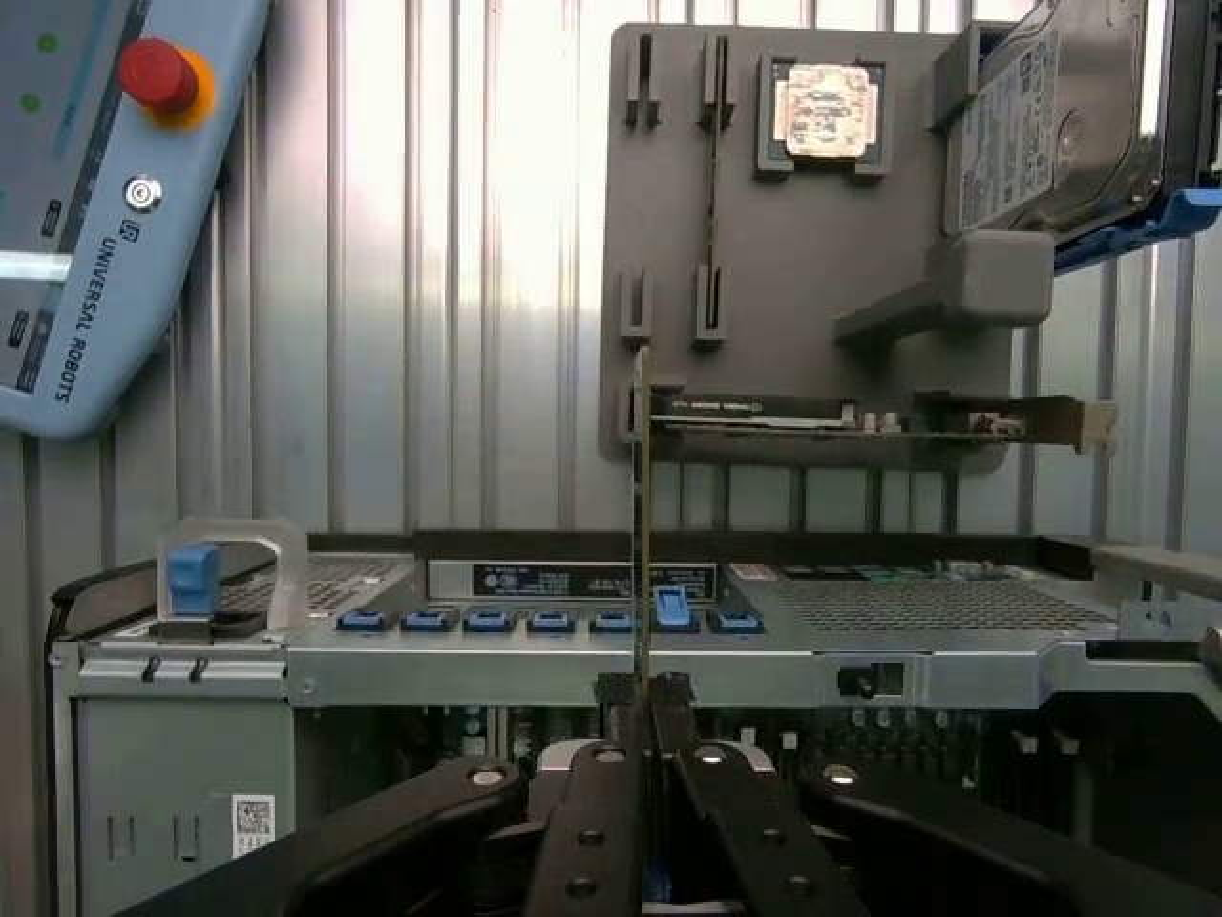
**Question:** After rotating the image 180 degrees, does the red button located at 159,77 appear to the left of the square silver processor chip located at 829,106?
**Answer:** no

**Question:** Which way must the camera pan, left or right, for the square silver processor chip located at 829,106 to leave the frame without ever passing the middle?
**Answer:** left

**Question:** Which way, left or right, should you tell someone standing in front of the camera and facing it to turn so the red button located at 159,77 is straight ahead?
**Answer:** right

